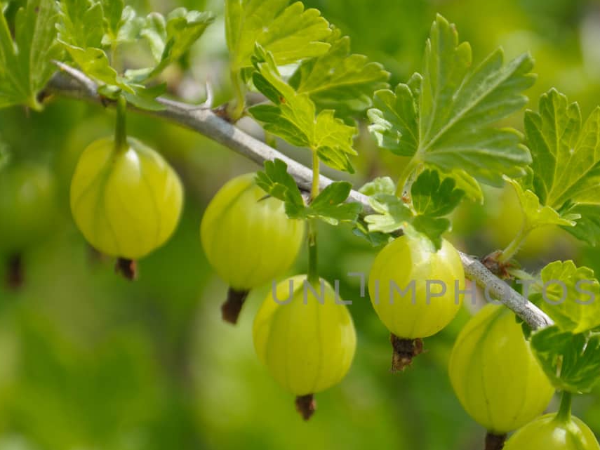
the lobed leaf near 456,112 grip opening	19 mm
